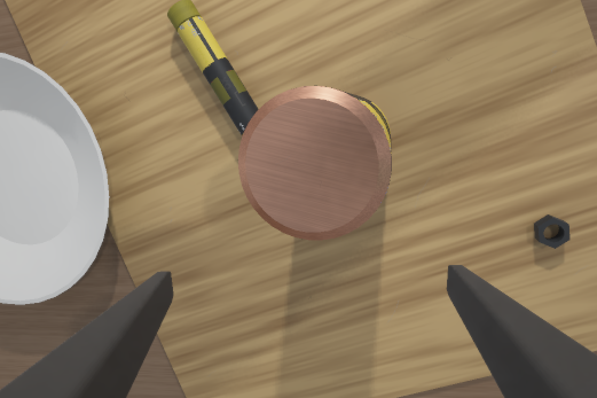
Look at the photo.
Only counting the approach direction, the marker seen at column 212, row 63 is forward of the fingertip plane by 18.1 centimetres.
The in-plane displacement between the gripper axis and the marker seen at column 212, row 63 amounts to 5.6 centimetres left and 4.7 centimetres up.
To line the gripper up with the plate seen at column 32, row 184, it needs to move 20.1 centimetres left.
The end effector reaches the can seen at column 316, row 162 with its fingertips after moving 0.3 centimetres right, 1.8 centimetres up and 4.8 centimetres forward.
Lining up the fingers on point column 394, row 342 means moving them 6.0 centimetres right and 13.1 centimetres down.
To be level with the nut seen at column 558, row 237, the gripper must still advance 14.5 centimetres.
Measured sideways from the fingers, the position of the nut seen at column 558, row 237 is 14.7 centimetres right.
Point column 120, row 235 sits 25.4 centimetres from the gripper's fingertips.
